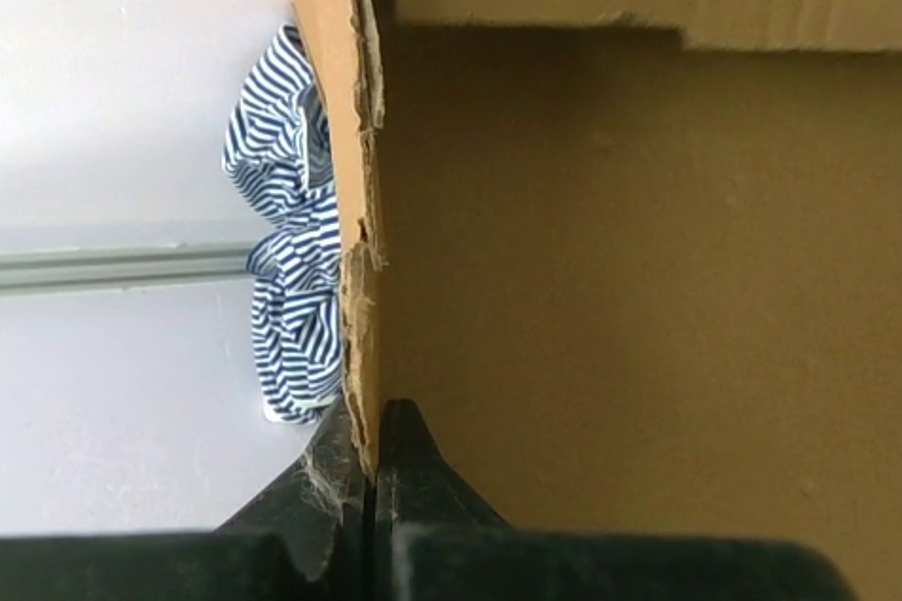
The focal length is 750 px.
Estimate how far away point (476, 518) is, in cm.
8.7
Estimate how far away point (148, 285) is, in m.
0.778
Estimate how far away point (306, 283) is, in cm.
60.9
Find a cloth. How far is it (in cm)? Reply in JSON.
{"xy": [277, 143], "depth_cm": 57.1}
